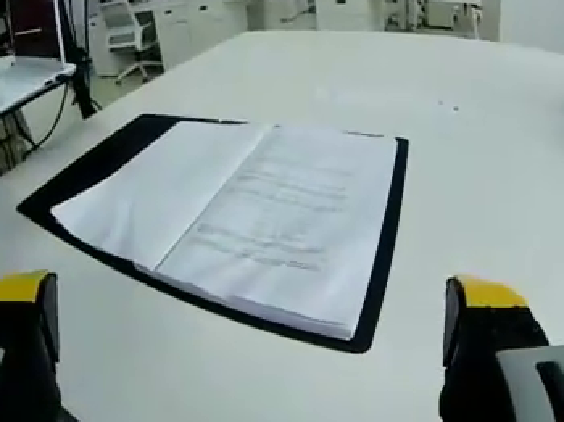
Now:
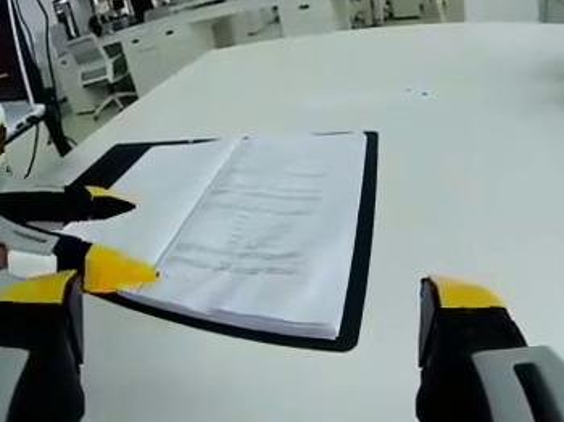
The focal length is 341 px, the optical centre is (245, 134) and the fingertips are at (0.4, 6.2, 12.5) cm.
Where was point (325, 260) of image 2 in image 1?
[347, 260]
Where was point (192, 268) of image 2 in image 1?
[214, 251]
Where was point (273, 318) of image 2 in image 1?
[291, 312]
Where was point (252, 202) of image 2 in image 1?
[279, 192]
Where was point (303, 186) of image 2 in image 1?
[331, 182]
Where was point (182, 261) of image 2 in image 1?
[205, 243]
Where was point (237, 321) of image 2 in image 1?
[256, 311]
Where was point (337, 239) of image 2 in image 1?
[361, 240]
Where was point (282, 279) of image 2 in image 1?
[304, 274]
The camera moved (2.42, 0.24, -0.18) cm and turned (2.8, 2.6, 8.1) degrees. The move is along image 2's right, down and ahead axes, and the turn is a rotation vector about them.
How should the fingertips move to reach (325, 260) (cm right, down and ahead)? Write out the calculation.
Match in image 1: (347, 260)
Lens distortion: too large to triangulate
Depth by eye ≈ 26.8 cm
Right of the camera ≈ 6.7 cm
Down from the camera ≈ 10.6 cm
Offset = (right, down, depth) − fingertips = (6.7, 10.6, 26.8) − (0.4, 6.2, 12.5) = (6.3, 4.4, 14.3) cm
Would the fingertips close on that exact spot? no
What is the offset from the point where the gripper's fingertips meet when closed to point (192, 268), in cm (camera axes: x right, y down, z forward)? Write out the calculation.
Match in image 1: (214, 251)
Lens distortion: too large to triangulate
Depth by eye ≈ 29.9 cm
Right of the camera ≈ -4.9 cm
Down from the camera ≈ 12.5 cm
Offset = (right, down, depth) − fingertips = (-4.9, 12.5, 29.9) − (0.4, 6.2, 12.5) = (-5.3, 6.3, 17.4) cm
Would the fingertips close on that exact spot? no
